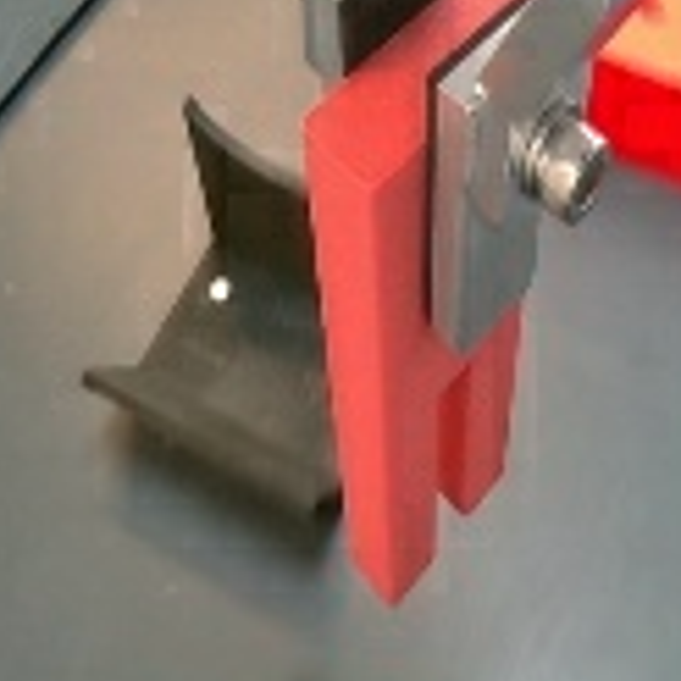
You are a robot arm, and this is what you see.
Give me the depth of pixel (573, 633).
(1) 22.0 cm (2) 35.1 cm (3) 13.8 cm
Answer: (2) 35.1 cm
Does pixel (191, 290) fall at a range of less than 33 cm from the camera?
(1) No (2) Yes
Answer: (1) No
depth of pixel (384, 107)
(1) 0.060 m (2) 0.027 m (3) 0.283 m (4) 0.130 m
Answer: (4) 0.130 m
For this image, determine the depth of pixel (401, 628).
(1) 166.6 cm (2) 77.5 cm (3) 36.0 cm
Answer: (3) 36.0 cm
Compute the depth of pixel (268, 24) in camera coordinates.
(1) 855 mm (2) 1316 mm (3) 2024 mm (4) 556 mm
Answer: (4) 556 mm
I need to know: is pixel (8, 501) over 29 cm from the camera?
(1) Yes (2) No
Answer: (1) Yes
